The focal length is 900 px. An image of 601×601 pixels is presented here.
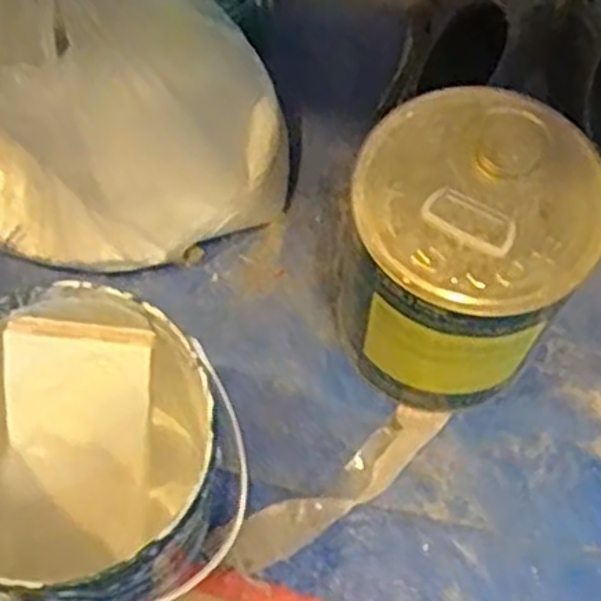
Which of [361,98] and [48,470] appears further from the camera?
[361,98]

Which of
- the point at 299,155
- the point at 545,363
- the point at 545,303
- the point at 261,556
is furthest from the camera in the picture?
the point at 299,155

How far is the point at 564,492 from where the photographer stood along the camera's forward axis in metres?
0.685

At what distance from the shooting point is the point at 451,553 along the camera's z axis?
0.672m

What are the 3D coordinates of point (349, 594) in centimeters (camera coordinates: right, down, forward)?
(3.6, 21.6, 65.9)

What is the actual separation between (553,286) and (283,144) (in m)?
0.324

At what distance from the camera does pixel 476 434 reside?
2.325ft

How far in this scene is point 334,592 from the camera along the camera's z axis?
0.658 metres

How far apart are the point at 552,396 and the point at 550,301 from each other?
0.197m

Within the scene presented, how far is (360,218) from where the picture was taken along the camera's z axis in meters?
0.557

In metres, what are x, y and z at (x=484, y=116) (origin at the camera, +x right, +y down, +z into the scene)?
(0.121, -0.121, 0.591)

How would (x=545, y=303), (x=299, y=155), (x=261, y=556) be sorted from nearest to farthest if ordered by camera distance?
(x=545, y=303) < (x=261, y=556) < (x=299, y=155)

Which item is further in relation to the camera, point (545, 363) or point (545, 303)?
point (545, 363)

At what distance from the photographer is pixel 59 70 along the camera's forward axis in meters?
0.611

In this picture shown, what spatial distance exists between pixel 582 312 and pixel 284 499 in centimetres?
29.2

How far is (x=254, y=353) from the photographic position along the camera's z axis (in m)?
0.732

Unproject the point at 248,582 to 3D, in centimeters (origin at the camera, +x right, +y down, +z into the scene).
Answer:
(-3.7, 20.4, 65.1)

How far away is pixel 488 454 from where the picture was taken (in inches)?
27.65

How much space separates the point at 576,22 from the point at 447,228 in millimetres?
387

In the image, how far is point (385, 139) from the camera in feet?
1.915

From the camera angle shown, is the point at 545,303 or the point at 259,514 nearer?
the point at 545,303

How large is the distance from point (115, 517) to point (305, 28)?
47.1 centimetres

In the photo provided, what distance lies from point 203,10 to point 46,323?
30.8 cm
